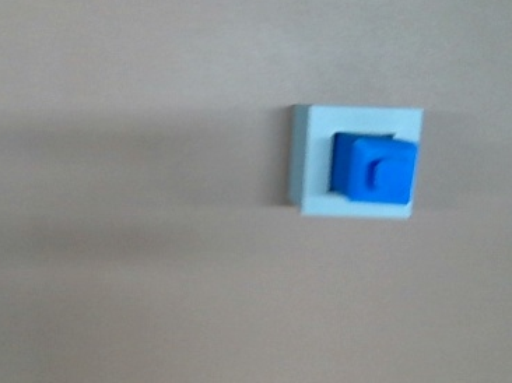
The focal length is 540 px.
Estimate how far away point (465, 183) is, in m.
0.522
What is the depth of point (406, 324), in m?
0.554
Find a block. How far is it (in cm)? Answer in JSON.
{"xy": [371, 141], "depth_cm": 39.2}
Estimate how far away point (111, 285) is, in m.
0.552
